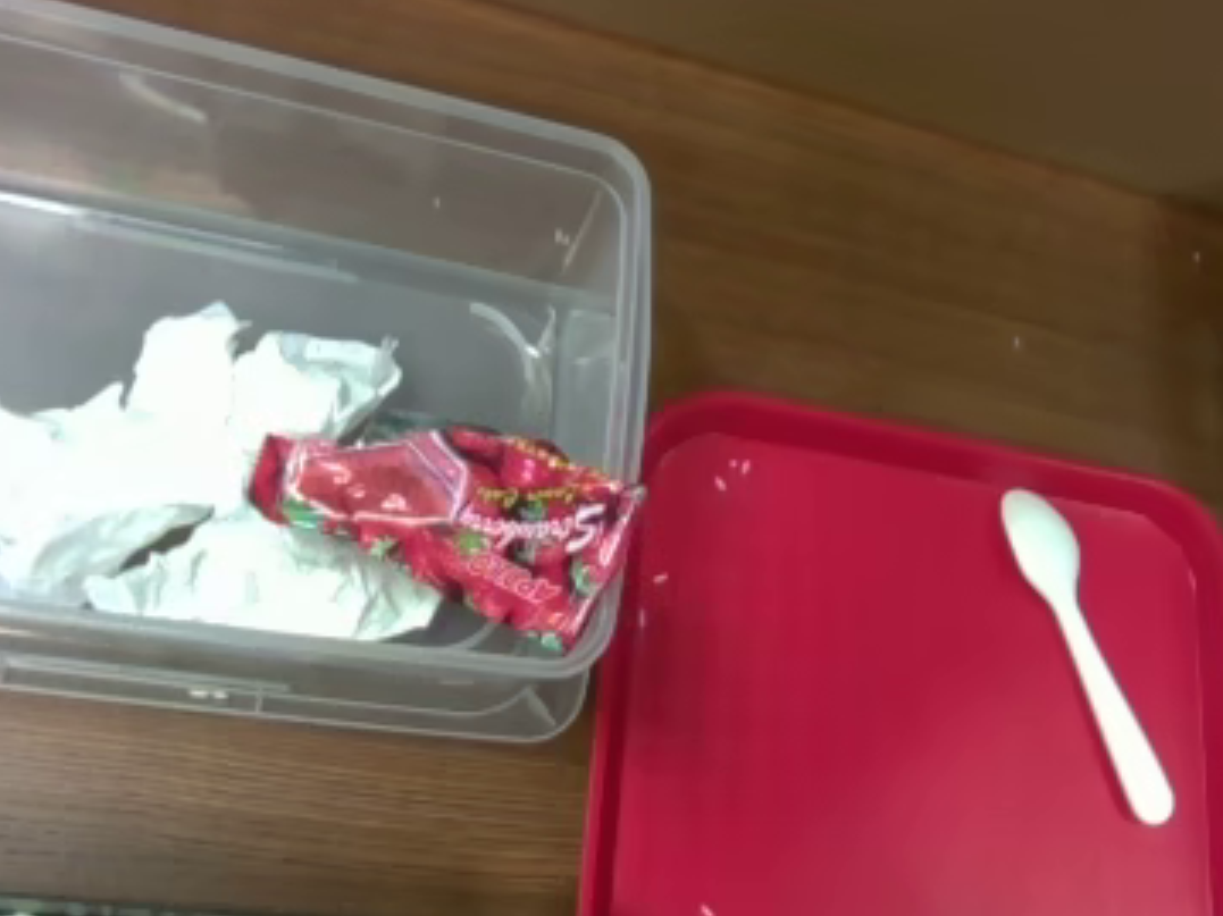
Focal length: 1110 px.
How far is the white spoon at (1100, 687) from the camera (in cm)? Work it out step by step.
Actual span ≈ 15.7 cm
Edge pixels: (1022, 490), (1155, 822)
Span in pixels = sqrt((1155 - 1022)^2 + (822 - 490)^2) = 358 px
Depth = focal length * actual span / span in pixels = 1110 * 15.7 / 358 = 48.7 cm
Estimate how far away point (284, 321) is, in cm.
42.8
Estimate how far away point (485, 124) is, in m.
0.36
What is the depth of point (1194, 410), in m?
0.55
